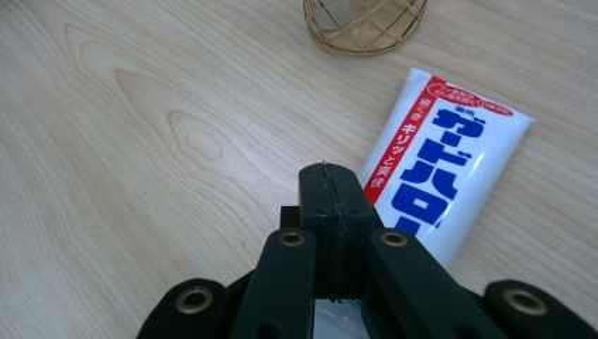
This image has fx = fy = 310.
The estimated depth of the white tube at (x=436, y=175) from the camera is 0.118 metres.
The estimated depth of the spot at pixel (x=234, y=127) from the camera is 0.165 metres.
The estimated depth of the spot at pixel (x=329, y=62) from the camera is 0.179 metres.
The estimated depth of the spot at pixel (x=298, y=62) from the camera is 0.182 metres.
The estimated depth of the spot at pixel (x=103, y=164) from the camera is 0.164 metres.
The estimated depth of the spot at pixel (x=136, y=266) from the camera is 0.137 metres.
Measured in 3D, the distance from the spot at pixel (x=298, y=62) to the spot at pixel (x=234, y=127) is 0.056 metres.
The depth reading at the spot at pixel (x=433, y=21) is 0.185 metres.
